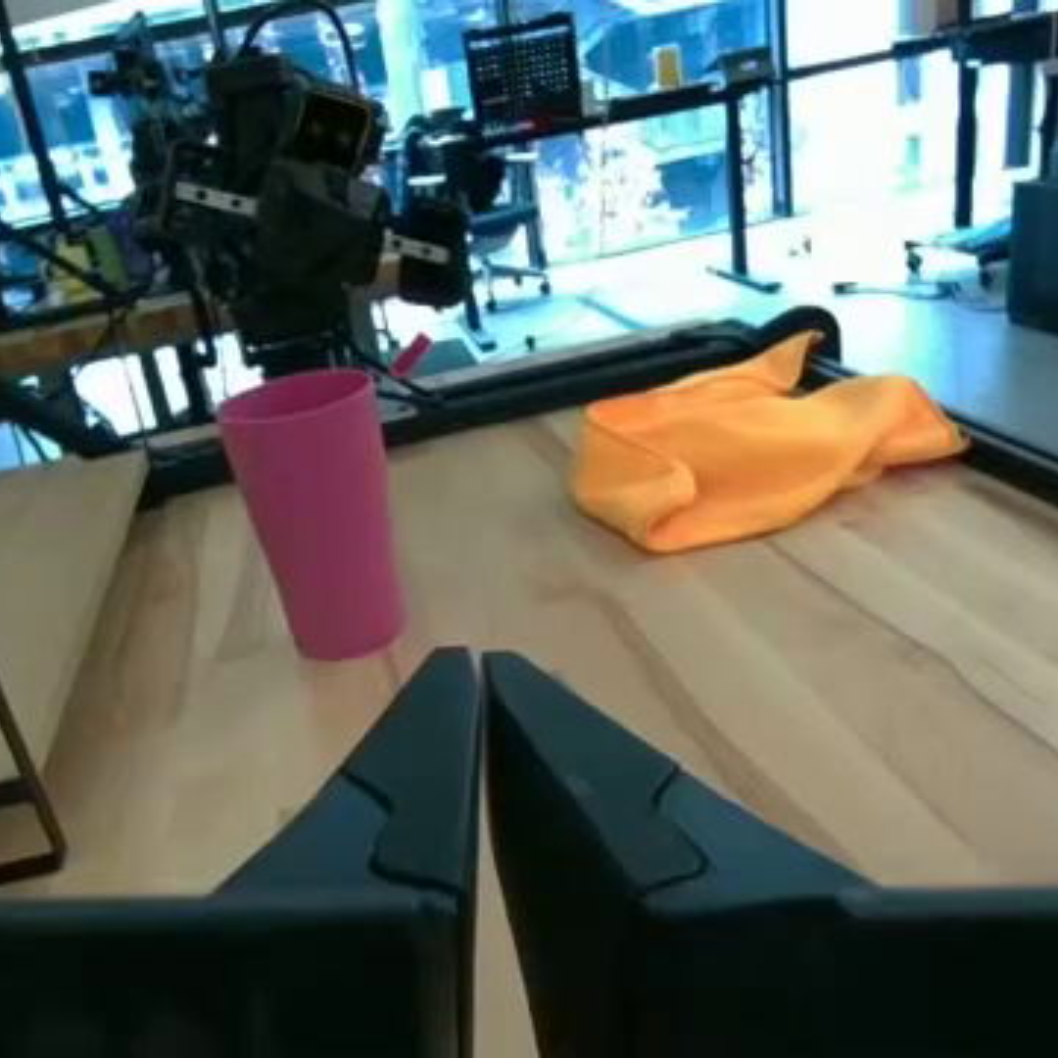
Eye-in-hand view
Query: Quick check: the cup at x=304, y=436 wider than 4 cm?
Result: Yes
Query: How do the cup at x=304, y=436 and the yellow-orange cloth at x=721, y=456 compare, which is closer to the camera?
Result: That would be the cup.
